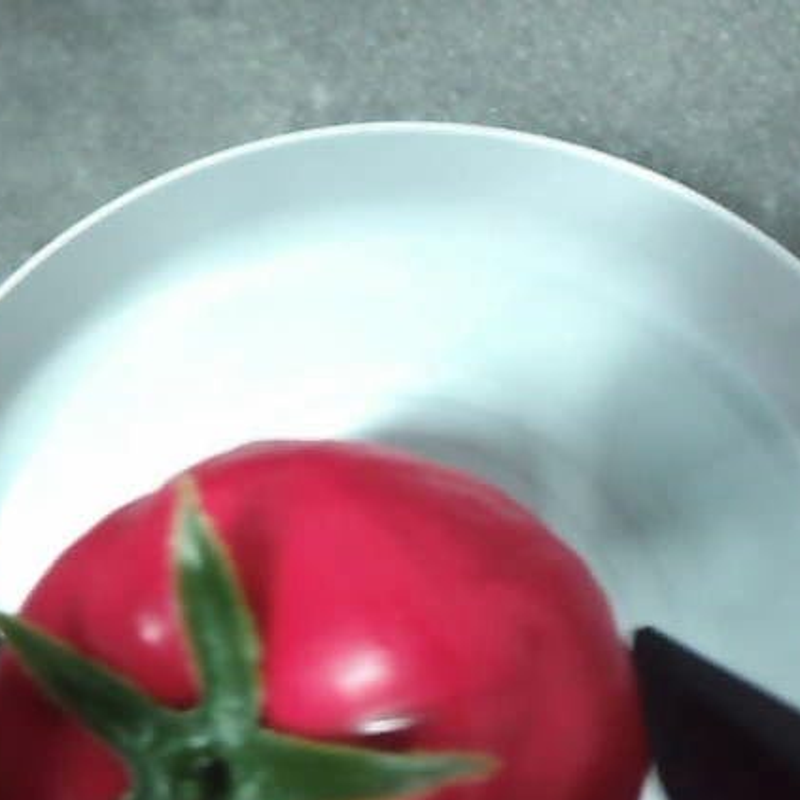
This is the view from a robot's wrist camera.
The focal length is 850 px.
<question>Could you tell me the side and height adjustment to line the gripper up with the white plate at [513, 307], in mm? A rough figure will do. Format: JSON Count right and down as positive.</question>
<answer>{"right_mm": 32, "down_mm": -42}</answer>
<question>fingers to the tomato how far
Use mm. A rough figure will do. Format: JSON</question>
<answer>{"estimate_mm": 46}</answer>
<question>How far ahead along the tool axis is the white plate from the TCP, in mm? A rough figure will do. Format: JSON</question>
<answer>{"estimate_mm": 41}</answer>
